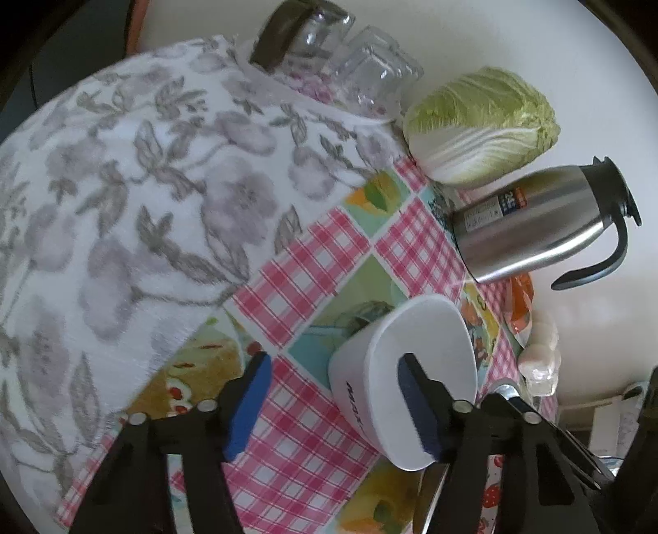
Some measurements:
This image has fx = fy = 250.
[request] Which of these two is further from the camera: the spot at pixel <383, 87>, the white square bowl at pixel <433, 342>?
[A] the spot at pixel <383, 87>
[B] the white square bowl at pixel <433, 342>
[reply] [A]
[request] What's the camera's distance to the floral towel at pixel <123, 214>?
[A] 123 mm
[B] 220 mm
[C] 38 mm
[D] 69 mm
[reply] [A]
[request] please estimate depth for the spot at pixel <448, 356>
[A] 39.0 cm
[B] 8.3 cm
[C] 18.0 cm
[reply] [C]
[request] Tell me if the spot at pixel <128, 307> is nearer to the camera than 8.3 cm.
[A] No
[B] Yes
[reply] [A]
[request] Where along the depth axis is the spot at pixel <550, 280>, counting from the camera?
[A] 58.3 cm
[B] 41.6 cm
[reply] [B]
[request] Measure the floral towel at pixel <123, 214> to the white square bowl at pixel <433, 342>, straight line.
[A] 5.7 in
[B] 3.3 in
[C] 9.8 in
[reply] [C]
